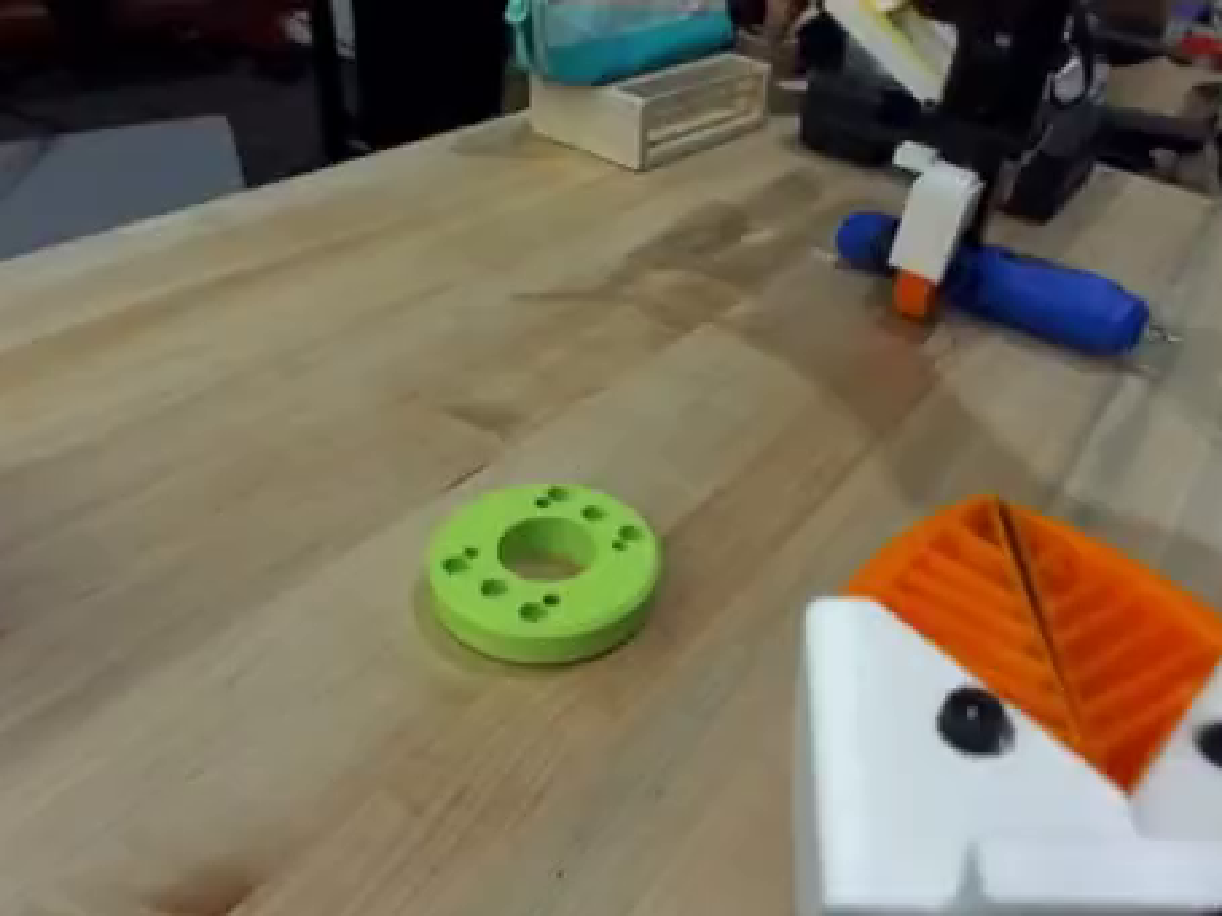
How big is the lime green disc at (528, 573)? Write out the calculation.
Actual span ≈ 8.6 cm
Edges: (428, 573), (659, 573)
Apparent span = 659 - 428 = 231 px
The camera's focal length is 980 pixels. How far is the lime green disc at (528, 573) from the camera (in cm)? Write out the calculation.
Depth = focal length · actual span / apparent span = 980 · 8.6 / 231 = 36.5 cm
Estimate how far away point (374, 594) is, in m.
0.378
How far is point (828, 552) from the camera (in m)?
0.432
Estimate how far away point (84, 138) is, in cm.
139.5
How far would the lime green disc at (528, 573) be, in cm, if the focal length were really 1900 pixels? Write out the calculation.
Depth = focal length · actual span / apparent span = 1900 · 8.6 / 231 = 70.7 cm
